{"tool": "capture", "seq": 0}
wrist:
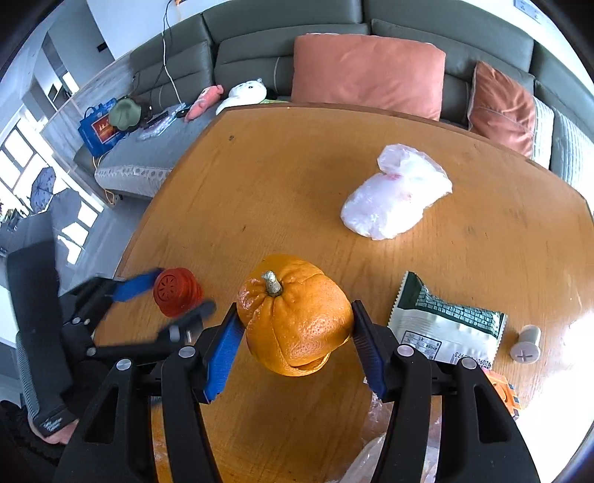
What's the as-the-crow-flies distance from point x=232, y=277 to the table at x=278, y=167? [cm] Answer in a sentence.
It's about 12.3 cm.
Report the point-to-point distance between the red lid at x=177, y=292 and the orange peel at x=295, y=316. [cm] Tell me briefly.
Roughly 11.8 cm in a straight line.
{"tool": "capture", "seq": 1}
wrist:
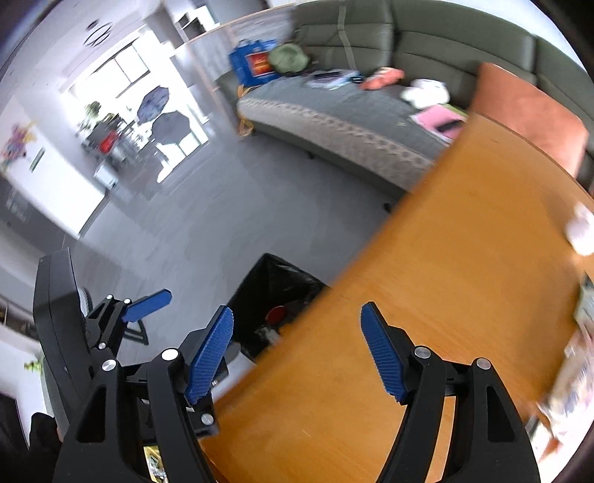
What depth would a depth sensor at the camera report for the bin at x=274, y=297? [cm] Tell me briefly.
87.0 cm.
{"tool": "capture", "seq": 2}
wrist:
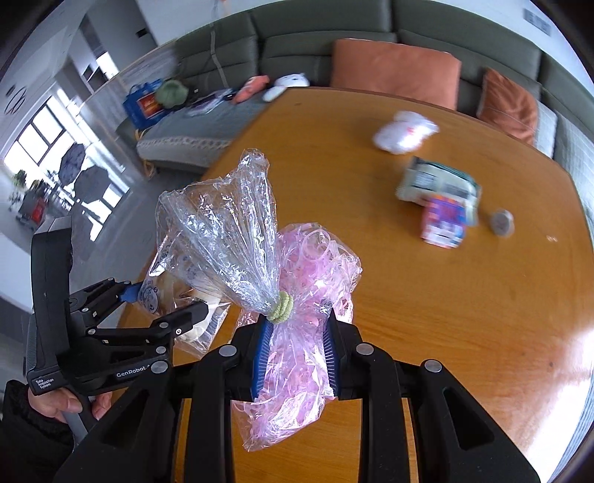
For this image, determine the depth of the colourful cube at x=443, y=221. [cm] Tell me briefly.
About 18.6 cm.
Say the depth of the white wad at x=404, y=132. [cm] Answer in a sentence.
Its depth is about 25.0 cm.
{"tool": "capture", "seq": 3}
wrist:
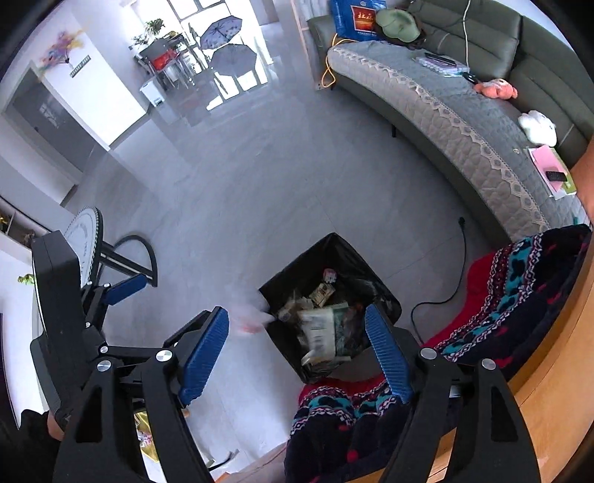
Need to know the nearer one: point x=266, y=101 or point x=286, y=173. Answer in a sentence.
That would be point x=286, y=173.
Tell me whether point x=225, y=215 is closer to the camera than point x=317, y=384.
no
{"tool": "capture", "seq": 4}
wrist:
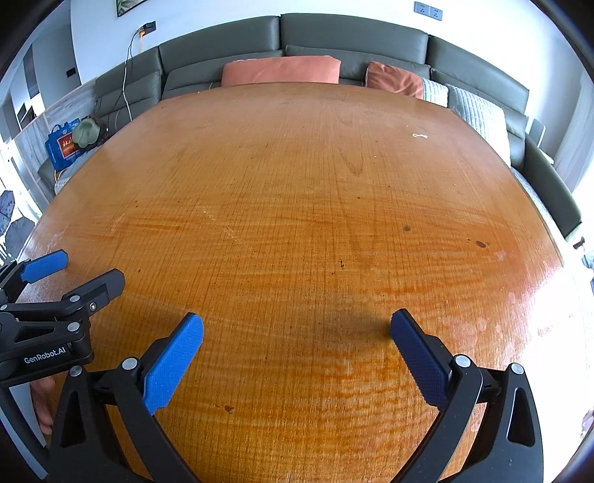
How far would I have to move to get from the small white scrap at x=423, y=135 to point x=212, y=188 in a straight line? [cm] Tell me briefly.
Just about 26.4 cm.
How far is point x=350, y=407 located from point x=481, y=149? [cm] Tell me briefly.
About 38.9 cm.
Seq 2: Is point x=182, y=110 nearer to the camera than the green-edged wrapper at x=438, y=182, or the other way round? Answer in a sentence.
The green-edged wrapper at x=438, y=182 is closest.
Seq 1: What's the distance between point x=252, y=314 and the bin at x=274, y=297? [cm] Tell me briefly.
approx 11.1 cm
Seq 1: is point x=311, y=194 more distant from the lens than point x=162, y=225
no
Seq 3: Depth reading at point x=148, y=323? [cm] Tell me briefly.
91.8 cm from the camera.
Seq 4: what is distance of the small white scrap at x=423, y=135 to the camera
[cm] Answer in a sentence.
The small white scrap at x=423, y=135 sits about 24.1 cm away.
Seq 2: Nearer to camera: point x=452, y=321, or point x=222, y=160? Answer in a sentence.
Point x=452, y=321 is closest.
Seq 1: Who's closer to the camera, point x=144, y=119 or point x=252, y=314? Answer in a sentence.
I'd say point x=252, y=314.
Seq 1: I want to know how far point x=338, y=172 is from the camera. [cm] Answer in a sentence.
I'd estimate 114.8 cm.
